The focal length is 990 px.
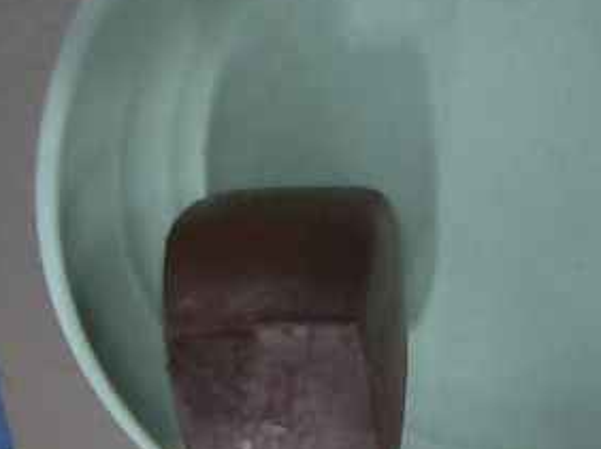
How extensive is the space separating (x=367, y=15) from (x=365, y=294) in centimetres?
4.4

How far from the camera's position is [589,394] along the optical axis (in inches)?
8.29

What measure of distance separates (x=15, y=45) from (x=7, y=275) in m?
0.05

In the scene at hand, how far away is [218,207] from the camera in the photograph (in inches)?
6.18

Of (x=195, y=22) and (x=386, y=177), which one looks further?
(x=386, y=177)

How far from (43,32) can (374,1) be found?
5.5 cm

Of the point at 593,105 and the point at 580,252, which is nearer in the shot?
the point at 593,105

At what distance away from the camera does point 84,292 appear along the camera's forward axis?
0.557 feet

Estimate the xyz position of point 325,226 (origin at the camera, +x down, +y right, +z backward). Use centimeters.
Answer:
(0.0, 0.4, -15.2)

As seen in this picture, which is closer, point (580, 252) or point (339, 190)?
point (339, 190)

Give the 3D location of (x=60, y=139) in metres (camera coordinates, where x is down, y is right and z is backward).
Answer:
(-0.012, -0.034, -0.146)

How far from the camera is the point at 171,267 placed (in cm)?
14.9

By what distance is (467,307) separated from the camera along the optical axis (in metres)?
0.20

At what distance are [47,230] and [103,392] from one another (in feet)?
0.12

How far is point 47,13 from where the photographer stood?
0.535ft

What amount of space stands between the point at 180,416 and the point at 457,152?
2.50 inches

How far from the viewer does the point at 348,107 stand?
0.17 m

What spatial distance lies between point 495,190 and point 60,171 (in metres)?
0.07

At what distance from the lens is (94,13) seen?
0.13 m

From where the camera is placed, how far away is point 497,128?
0.550 feet

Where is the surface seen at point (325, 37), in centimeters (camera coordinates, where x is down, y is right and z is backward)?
(-3.0, 0.4, -15.8)
